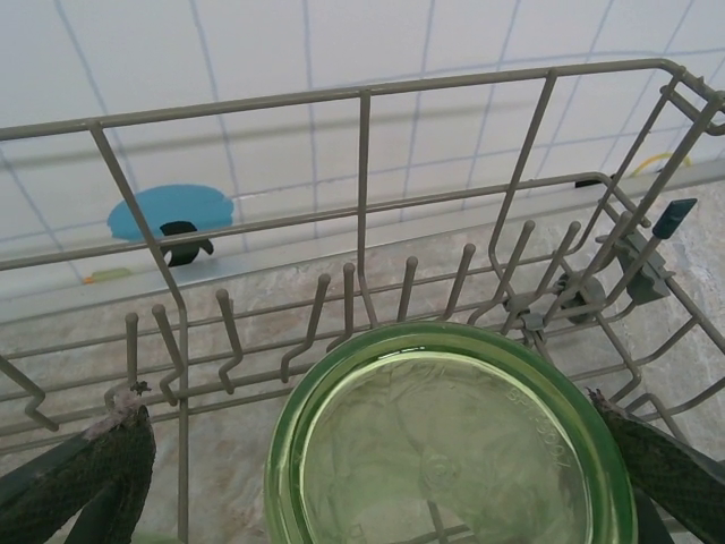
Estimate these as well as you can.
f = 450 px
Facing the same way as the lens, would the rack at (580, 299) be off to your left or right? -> right
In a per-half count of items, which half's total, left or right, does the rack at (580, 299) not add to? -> left
